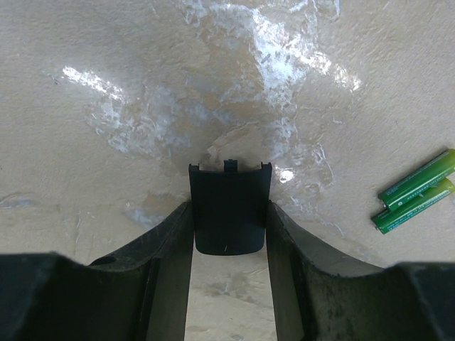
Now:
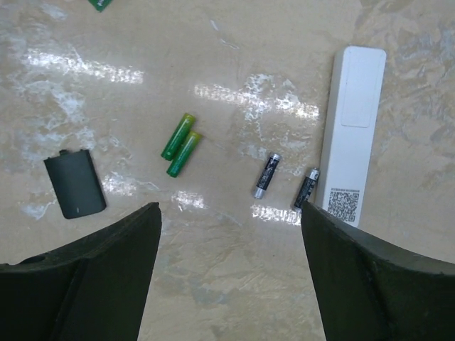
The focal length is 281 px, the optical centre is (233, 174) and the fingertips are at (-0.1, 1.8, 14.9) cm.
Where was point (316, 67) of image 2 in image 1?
out of view
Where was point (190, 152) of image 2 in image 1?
[426, 208]
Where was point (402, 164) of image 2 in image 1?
out of view
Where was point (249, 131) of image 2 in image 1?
out of view
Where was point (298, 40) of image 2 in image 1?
out of view
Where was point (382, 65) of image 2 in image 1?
out of view
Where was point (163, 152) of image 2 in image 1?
[387, 195]
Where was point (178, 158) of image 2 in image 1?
[407, 211]
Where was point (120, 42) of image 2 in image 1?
out of view
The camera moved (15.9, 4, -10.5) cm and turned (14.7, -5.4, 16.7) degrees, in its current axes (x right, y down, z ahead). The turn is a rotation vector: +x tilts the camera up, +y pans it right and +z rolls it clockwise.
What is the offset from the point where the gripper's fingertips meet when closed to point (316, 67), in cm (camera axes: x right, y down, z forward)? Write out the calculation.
Match in image 1: out of view, so can't triangulate
Estimated depth ≈ 23.7 cm
Right of the camera = (x - centre x) * depth / focal length = (316 - 233) * 23.7 / 281 = 7.0 cm
Down from the camera = (y - centre y) * depth / focal length = (67 - 174) * 23.7 / 281 = -9.0 cm
From the fingertips = (right, down, depth) - fingertips = (7.0, -9.0, 23.7) - (-0.1, 1.8, 14.9) = (7.1, -10.8, 8.8) cm
Between the fingers? no
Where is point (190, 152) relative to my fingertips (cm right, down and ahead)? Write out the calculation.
Match in image 1: (426, 208)
Lens distortion: small
Corrected for the turn = (426, 208) rotated by (-14.7, 5.4, -16.7) degrees = (490, 220)
Parallax in x = 490 - 190 = 300 px
Pixels from centre = 490 - 233 = 257 px
Depth = (focal length * move right - pixels from centre * move ahead) / parallax = (281 * 15.9 - 257 * (-10.5)) / 300 = (4467.9 - (-2698.5)) / 300 = 7166.4 / 300 = 23.9 cm
Right of the camera = (x - centre x) * depth / focal length = (190 - 233) * 23.9 / 281 = -3.7 cm
Down from the camera = (y - centre y) * depth / focal length = (152 - 174) * 23.9 / 281 = -1.9 cm
From the fingertips = (right, down, depth) - fingertips = (-3.7, -1.9, 23.9) - (-0.1, 1.8, 14.9) = (-3.6, -3.7, 9.0) cm
Between the fingers? no
